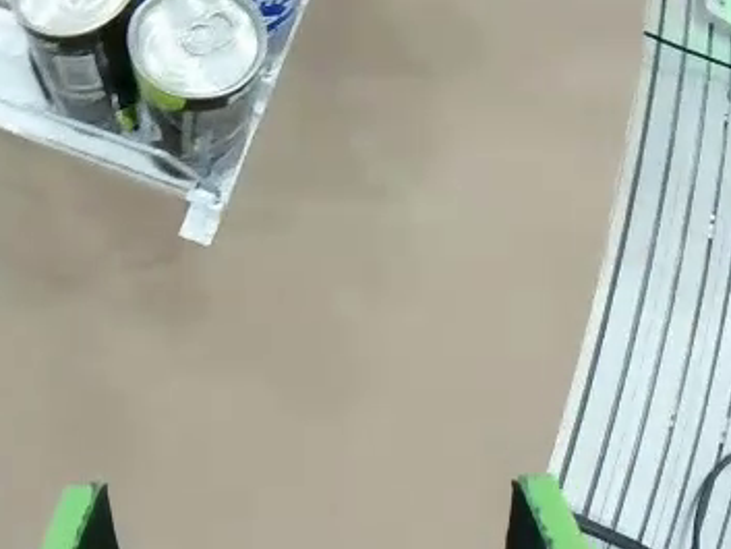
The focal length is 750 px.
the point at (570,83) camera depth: 45 centimetres
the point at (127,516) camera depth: 35 centimetres
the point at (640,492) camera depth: 57 centimetres
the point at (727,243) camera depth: 63 centimetres
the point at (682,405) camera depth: 59 centimetres
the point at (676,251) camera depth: 61 centimetres
